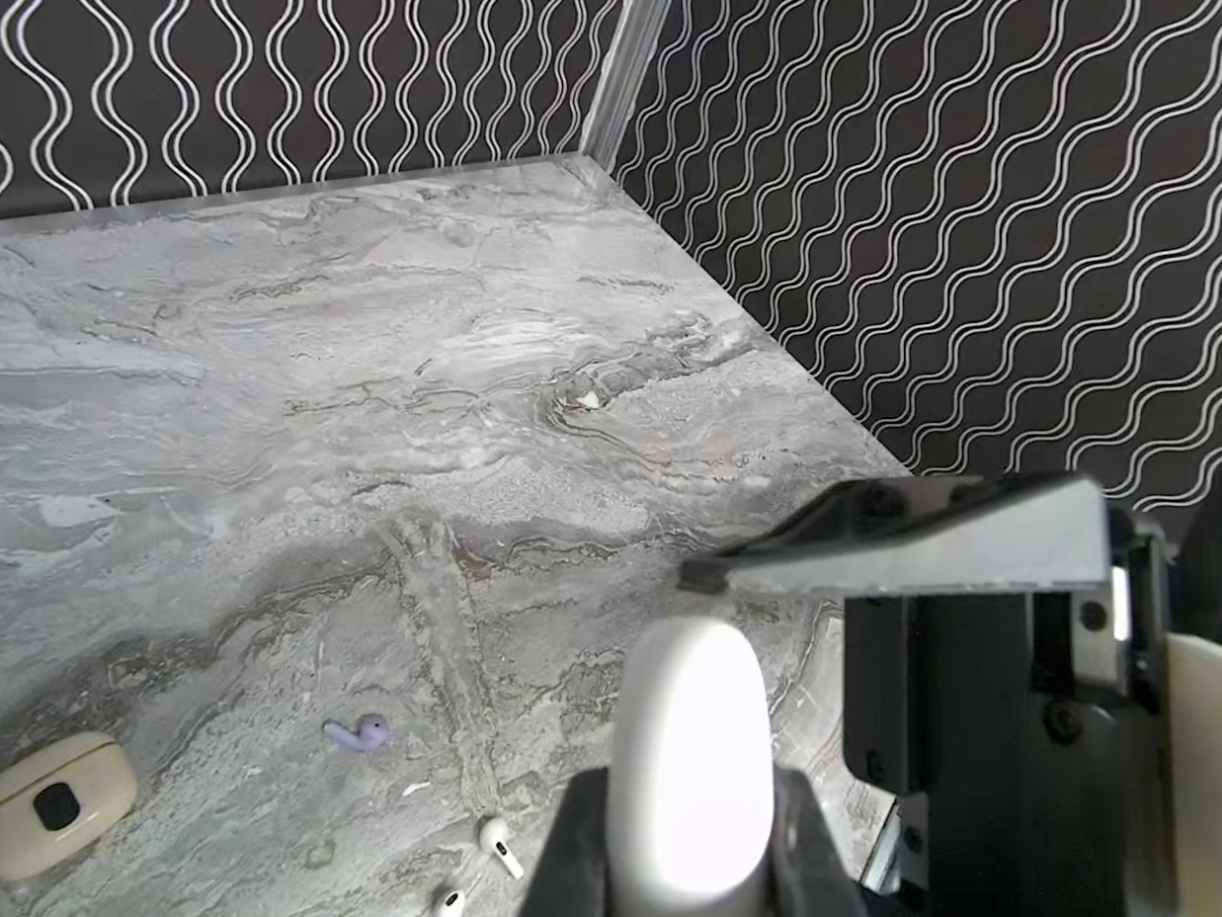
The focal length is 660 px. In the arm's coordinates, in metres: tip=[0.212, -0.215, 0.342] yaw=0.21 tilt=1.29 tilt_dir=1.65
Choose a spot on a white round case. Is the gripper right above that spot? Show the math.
White round case: at (691, 834)
Spot straight below the gripper: (692, 817)
Error right in the picture ≈ -0.009 m
Error up in the picture ≈ -0.008 m
Picture right, in the arm's axes = (cos(yaw), sin(yaw)) = (cos(0.21), sin(0.21)) = (0.978, 0.208)
Picture up, in the arm's axes = (-sin(yaw), cos(yaw)) = (-0.208, 0.978)
Move = error right * picture right + error up * picture up = -0.009 * (0.978, 0.208) + (-0.008) * (-0.208, 0.978) = (-0.007, -0.010) m
New position = tip + move = (0.212, -0.215) + (-0.007, -0.010) = (0.205, -0.225) m
Length of the move = sqrt((-0.007)^2 + (-0.010)^2) = 0.012 m
Lined up (within 0.02 m)? 0.012 < 0.02, so yes
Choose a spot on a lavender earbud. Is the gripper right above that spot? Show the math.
Lavender earbud: at (366, 735)
Spot straight below the gripper: (692, 817)
Error right in the picture ≈ -0.054 m
Error up in the picture ≈ 0.125 m
Picture right, in the arm's axes = (cos(yaw), sin(yaw)) = (cos(0.21), sin(0.21)) = (0.978, 0.208)
Picture up, in the arm's axes = (-sin(yaw), cos(yaw)) = (-0.208, 0.978)
Move = error right * picture right + error up * picture up = -0.054 * (0.978, 0.208) + 0.125 * (-0.208, 0.978) = (-0.079, 0.111) m
New position = tip + move = (0.212, -0.215) + (-0.079, 0.111) = (0.133, -0.104) m
Length of the move = sqrt((-0.079)^2 + 0.111^2) = 0.136 m
Lined up (within 0.02 m)? 0.136 >= 0.02, so no
